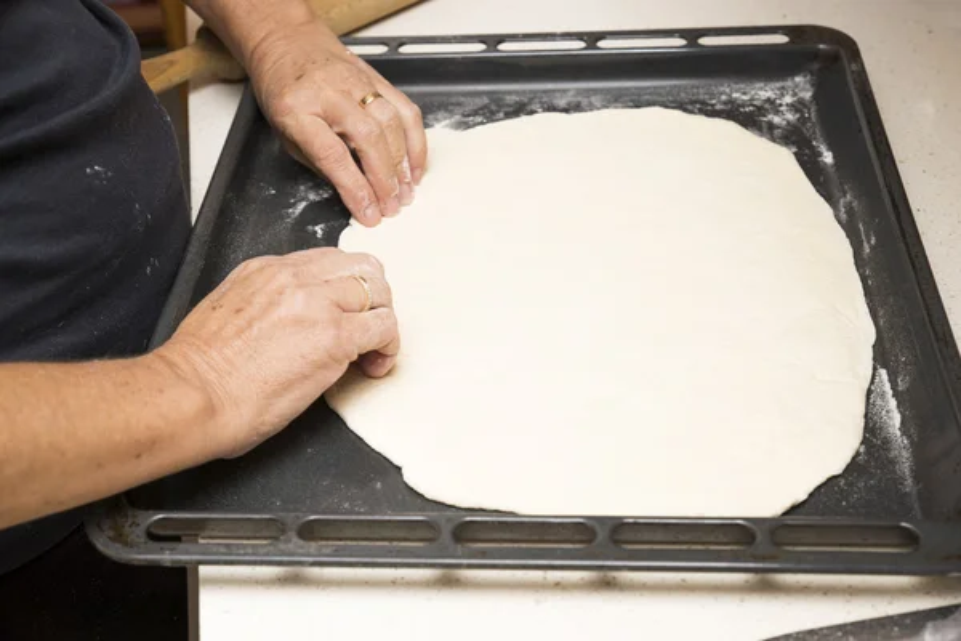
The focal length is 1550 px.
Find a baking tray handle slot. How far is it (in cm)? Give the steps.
Position in the image: (846, 537)
Endpoints: (771, 536), (920, 539)
Span in the image = √((920 − 771)² + (539 − 536)²) = 149 px
True span ≈ 7.4 cm
Distance = focal length × true span / span in the image = 1550 × 7.4 / 149 = 77.0 cm
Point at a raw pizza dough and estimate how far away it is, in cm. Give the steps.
Position in the image: (615, 324)
Endpoints: (399, 314), (870, 329)
Span in the image = √((870 − 399)² + (329 − 314)²) = 471 px
True span ≈ 26.8 cm
Distance = focal length × true span / span in the image = 1550 × 26.8 / 471 = 88.2 cm
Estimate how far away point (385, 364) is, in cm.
86.1
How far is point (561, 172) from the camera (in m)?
0.987
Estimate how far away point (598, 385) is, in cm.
84.9
